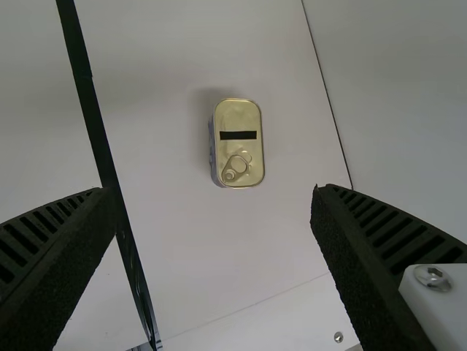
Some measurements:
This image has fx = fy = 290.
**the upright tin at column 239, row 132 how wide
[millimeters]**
About 59mm.

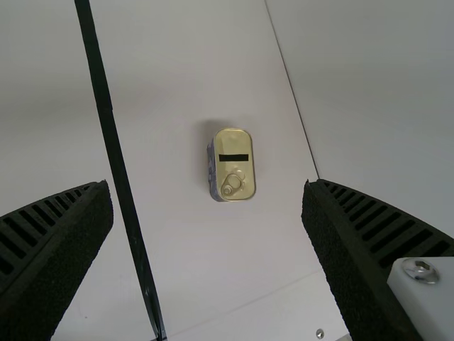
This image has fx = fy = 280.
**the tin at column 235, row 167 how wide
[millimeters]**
About 64mm.

